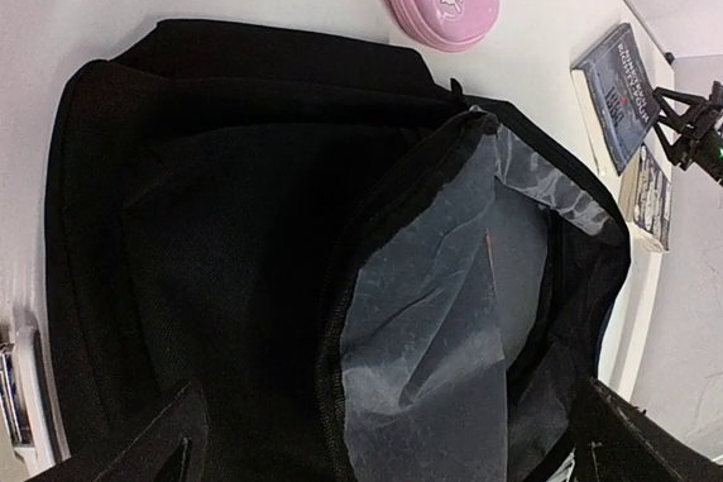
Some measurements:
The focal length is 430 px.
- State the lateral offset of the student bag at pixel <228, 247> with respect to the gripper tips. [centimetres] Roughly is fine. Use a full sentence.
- The side offset from the fingertips to the student bag at pixel <228, 247> works out to 7 centimetres to the left.
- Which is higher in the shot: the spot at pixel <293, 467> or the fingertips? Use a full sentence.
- The fingertips are higher in the shot.
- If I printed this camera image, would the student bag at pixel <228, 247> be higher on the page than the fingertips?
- Yes.
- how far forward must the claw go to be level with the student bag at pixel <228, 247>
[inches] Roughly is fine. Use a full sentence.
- The approach depth from the fingertips to the student bag at pixel <228, 247> is about 3 inches.
